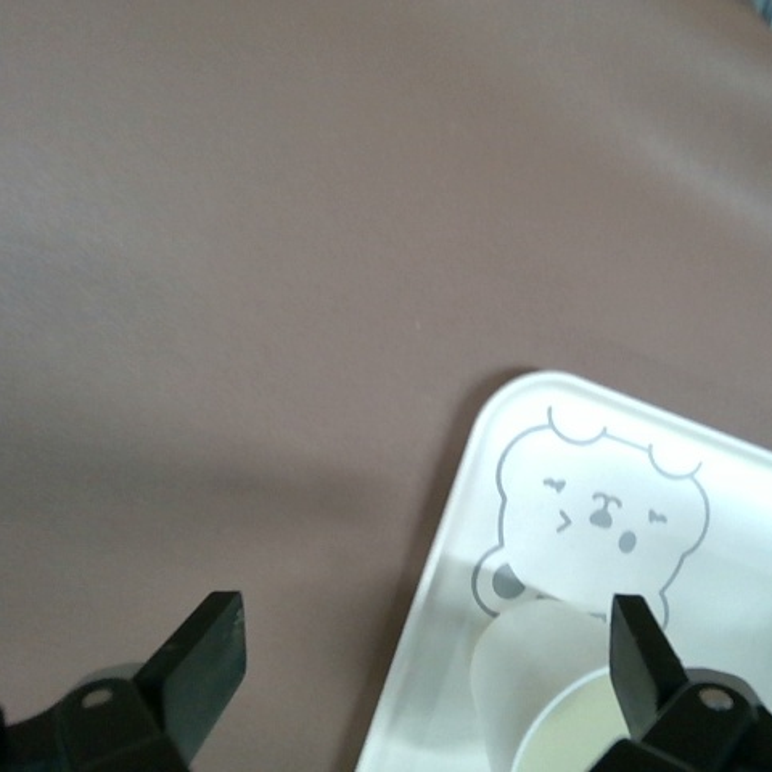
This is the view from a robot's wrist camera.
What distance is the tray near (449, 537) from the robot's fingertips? about 3.2 inches
